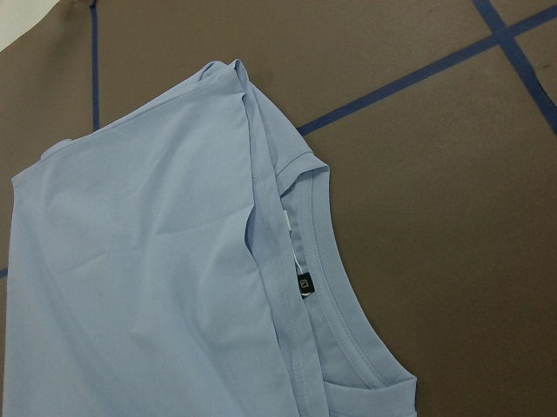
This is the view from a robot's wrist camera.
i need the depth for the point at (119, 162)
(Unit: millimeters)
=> roughly 428 millimeters
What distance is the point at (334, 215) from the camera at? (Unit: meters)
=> roughly 0.302 meters
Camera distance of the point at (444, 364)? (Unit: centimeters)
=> roughly 24.0 centimeters
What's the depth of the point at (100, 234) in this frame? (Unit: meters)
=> roughly 0.404 meters
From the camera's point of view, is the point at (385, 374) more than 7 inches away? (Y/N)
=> Y
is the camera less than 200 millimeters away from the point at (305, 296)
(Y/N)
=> N
